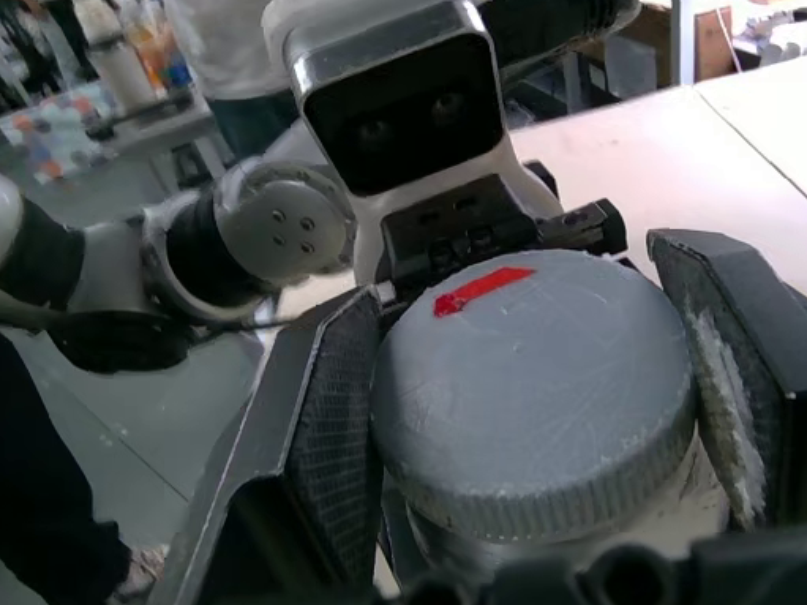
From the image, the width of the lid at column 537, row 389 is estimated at 4.3 cm.
